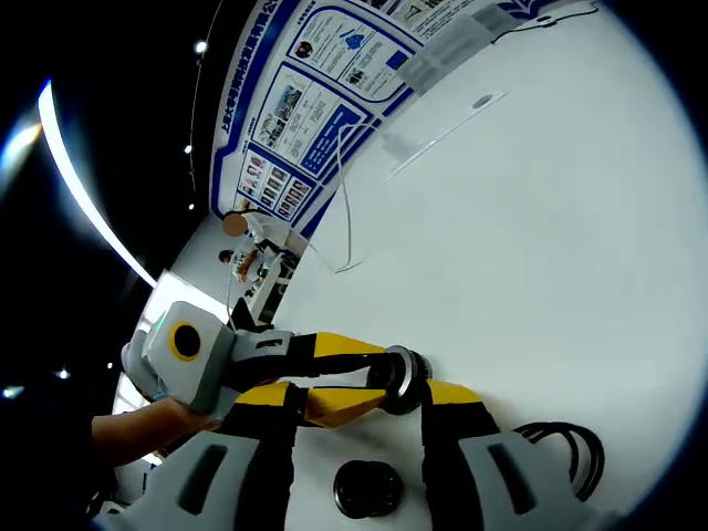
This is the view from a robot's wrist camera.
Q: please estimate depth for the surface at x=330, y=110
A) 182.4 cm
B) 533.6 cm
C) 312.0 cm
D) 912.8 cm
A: A) 182.4 cm
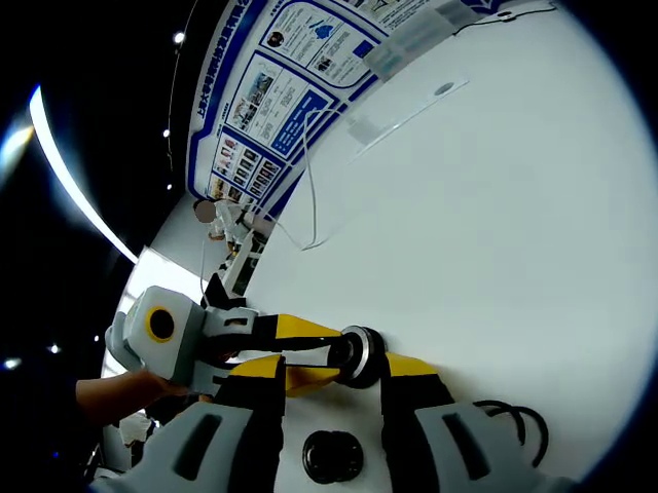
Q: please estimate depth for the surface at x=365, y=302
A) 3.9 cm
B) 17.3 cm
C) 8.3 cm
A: B) 17.3 cm
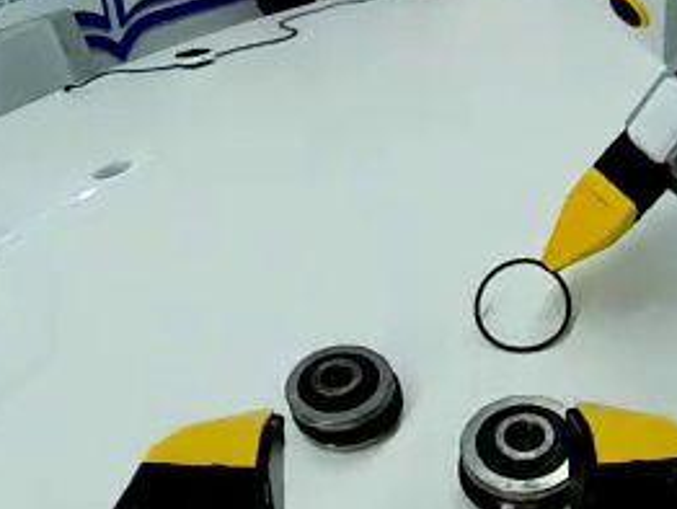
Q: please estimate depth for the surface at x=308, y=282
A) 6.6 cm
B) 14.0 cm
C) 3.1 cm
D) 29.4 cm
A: D) 29.4 cm
